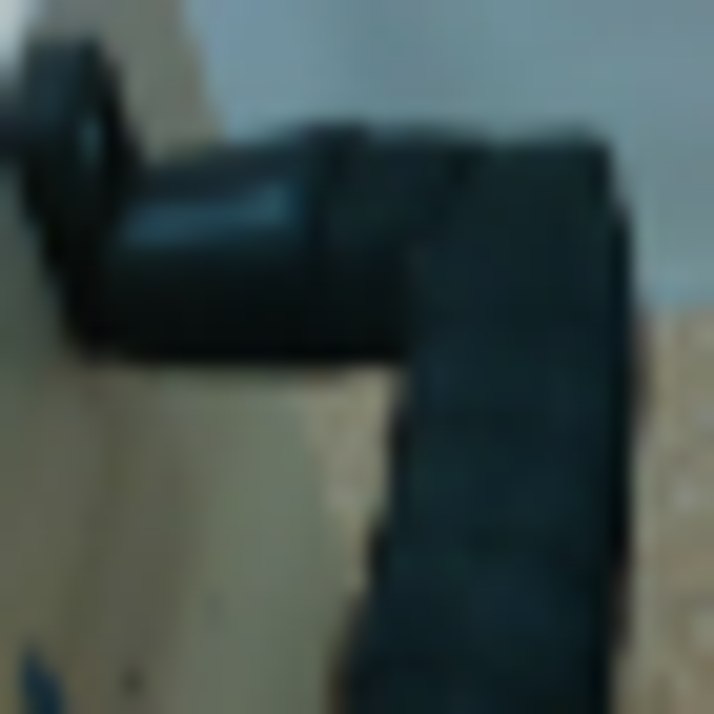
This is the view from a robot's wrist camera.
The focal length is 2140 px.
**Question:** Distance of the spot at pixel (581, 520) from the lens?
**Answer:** about 0.225 meters

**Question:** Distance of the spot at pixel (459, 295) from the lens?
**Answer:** about 0.251 meters

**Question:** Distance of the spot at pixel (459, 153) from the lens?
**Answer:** about 0.270 meters

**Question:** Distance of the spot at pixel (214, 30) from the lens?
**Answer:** about 0.468 meters

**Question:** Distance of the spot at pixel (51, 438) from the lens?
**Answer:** about 0.288 meters

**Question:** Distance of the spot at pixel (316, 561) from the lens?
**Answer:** about 0.412 meters

